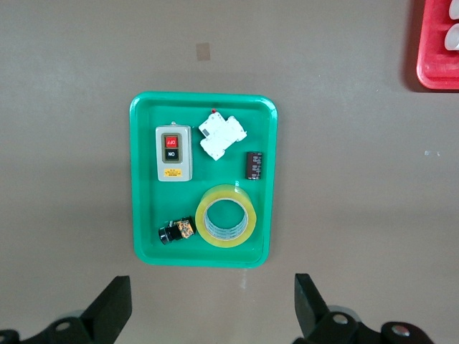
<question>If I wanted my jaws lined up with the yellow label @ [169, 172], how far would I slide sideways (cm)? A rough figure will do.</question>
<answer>left 10 centimeters</answer>
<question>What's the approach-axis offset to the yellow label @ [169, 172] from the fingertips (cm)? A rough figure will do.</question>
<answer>33 centimeters</answer>
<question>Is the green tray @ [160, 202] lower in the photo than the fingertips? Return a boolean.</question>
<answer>false</answer>
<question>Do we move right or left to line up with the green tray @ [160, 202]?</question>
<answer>left</answer>
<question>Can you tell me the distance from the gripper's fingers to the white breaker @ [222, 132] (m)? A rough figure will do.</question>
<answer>0.35 meters</answer>
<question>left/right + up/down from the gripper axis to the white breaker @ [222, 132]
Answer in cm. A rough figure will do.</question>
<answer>left 1 centimeter; up 11 centimeters</answer>
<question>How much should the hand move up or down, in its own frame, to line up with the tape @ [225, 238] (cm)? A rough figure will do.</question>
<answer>down 9 centimeters</answer>
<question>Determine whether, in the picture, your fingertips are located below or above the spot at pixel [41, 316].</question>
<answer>above</answer>
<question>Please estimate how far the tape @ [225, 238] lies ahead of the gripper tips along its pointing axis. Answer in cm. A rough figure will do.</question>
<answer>35 centimeters</answer>
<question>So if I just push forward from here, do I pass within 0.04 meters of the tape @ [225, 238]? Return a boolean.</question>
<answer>false</answer>
